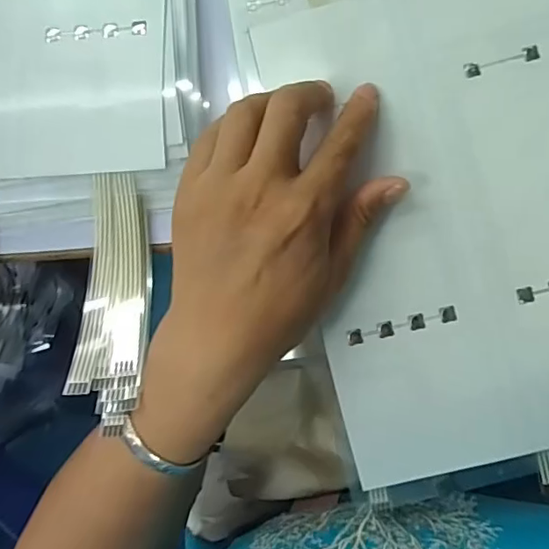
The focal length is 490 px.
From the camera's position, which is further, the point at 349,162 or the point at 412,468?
the point at 412,468

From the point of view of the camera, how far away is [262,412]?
1.259ft

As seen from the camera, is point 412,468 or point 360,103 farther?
point 412,468

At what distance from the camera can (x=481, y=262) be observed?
9.84 inches

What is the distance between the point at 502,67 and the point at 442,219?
8.9 centimetres

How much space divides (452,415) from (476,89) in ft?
0.565

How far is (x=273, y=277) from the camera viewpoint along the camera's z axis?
0.729ft

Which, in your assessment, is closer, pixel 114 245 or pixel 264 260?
pixel 264 260

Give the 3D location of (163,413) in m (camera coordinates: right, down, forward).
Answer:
(-0.050, 0.062, 0.250)

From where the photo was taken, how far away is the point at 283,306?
22.5 centimetres

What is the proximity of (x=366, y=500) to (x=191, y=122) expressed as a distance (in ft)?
0.734

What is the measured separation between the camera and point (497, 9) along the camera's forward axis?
0.240 meters

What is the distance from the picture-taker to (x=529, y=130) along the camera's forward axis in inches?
9.40

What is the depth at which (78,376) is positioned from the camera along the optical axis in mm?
258

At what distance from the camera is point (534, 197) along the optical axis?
0.241 m

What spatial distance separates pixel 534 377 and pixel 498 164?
0.110 metres

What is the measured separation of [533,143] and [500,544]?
0.207m

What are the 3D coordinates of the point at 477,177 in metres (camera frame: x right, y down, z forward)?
(0.107, -0.051, 0.246)

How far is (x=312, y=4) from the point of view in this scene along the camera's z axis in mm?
262

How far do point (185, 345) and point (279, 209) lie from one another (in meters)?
0.077

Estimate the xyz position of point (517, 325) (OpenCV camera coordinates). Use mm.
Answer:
(125, 25, 250)
